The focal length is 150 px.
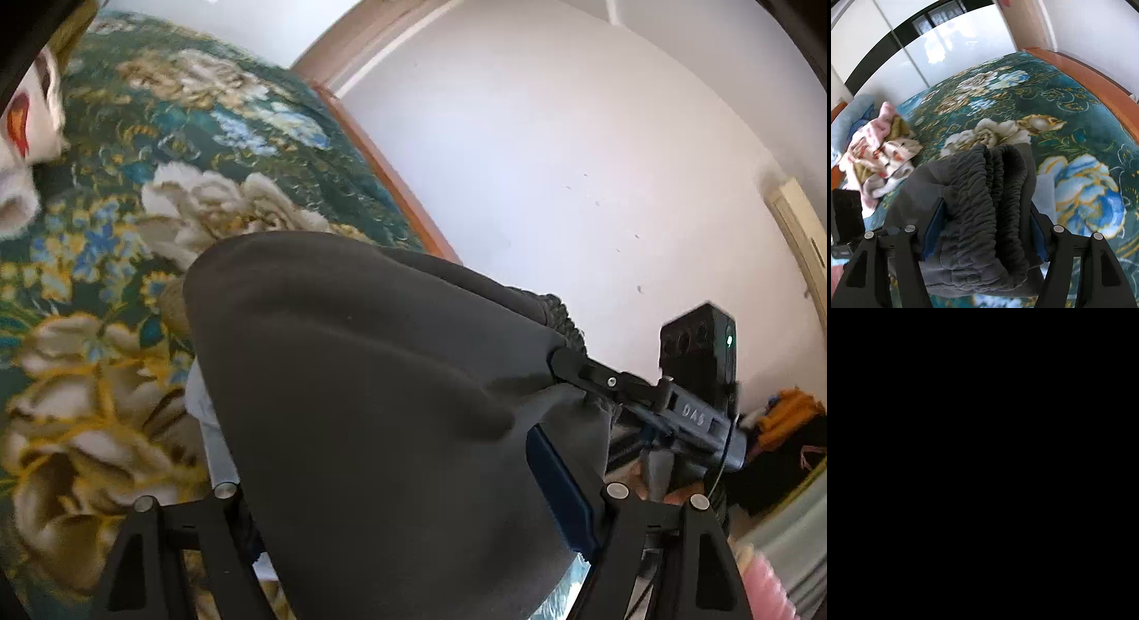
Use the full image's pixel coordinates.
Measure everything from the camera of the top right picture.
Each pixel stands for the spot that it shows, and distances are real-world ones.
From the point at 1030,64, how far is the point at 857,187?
98.2 centimetres

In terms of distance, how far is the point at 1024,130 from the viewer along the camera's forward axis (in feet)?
1.161

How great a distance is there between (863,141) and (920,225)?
1.919 ft

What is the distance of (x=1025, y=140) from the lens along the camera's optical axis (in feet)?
1.092

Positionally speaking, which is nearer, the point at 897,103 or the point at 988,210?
the point at 988,210

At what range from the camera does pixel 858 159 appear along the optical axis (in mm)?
391

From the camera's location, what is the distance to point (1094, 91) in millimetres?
337

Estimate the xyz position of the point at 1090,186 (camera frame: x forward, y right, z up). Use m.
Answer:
(0.199, 0.183, -0.053)

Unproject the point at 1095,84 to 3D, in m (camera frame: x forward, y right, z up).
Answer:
(0.351, 0.382, 0.245)

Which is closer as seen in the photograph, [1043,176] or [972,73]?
[1043,176]

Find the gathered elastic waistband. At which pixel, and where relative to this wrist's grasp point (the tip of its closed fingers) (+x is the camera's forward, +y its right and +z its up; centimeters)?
(983, 197), offset (-3.0, 0.0, 1.5)

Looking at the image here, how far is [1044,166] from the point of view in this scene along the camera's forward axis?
269 mm

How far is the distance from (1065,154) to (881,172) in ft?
1.845

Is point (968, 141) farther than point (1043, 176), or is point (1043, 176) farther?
point (968, 141)

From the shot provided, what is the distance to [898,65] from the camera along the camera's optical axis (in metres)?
1.165

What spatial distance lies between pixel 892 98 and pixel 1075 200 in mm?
1936

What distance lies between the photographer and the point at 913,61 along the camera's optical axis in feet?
3.843

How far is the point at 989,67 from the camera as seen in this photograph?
87.8cm

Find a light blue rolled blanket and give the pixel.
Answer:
[840, 128]
